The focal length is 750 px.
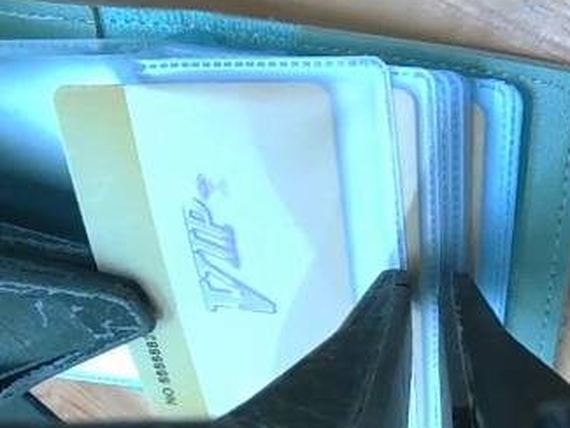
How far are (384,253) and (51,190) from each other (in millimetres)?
75

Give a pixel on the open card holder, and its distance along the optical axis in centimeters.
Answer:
(555, 156), 12.8 centimeters

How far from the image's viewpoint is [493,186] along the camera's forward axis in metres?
0.135

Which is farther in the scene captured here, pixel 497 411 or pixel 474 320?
pixel 474 320

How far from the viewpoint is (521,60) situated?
0.415ft

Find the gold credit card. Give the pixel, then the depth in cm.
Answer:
(220, 221), 15.7 cm

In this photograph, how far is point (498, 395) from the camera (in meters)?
0.081

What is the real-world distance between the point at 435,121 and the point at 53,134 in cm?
8.0

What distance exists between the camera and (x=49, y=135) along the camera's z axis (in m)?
0.165

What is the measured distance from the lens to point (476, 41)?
0.436ft

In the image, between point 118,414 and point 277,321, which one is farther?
point 118,414

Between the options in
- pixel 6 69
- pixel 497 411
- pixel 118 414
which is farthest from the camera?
pixel 118 414

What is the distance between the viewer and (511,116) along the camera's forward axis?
127mm

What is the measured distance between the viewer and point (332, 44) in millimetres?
147

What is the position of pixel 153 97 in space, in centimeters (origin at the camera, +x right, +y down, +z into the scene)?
(-2.4, -2.2, 14.7)

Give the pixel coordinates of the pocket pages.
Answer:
[449,123]

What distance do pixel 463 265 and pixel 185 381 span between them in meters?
0.076

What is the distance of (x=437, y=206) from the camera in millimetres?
139

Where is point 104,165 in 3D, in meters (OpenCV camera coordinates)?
(-0.034, -0.010, 0.157)
